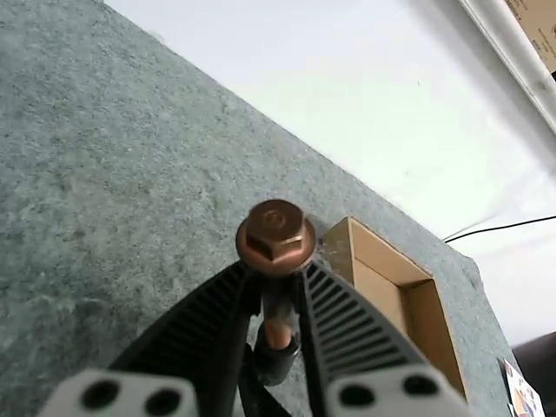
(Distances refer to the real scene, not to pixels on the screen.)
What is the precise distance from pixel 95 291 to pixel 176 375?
16.2cm

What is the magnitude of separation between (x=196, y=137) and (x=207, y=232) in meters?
0.11

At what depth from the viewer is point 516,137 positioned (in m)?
0.56

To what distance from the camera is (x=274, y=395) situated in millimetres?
266

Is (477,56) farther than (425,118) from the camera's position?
No

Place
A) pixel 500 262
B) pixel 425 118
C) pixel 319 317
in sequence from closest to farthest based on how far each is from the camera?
pixel 319 317 < pixel 425 118 < pixel 500 262

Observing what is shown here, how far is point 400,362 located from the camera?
84 mm

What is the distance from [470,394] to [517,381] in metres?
0.16

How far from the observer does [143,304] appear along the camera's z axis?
0.24 m

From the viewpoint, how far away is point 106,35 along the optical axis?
0.36 metres

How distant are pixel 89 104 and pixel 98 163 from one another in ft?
0.19

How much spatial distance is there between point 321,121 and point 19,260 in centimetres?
39.1

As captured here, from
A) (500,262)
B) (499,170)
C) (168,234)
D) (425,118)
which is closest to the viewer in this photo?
(168,234)

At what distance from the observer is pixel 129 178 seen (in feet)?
0.93

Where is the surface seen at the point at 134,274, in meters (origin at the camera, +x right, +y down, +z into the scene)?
(-0.089, 0.041, 0.243)

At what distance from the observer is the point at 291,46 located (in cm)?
43.7

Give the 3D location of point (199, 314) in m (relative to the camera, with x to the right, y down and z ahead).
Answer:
(-0.020, 0.027, 0.101)

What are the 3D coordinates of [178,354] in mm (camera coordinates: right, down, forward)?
(-22, 33, 88)

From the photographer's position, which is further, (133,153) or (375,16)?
(375,16)

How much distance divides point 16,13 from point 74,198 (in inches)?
6.69

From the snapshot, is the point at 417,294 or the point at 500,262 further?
the point at 500,262

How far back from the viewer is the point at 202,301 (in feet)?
0.35

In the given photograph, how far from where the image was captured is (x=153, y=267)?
10.07 inches
